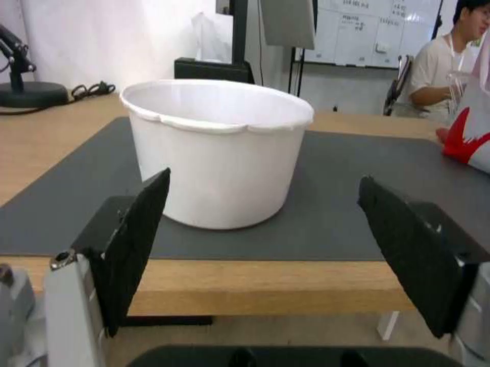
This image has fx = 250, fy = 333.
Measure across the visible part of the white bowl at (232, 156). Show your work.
Physical span ≈ 17.6 cm
Edge pixels: (135, 144), (295, 164)
Apparent span = √((295 − 135)² + (164 − 144)²) = 161 px
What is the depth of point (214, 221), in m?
0.27
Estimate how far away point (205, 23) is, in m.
0.68
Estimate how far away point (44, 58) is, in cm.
73.0
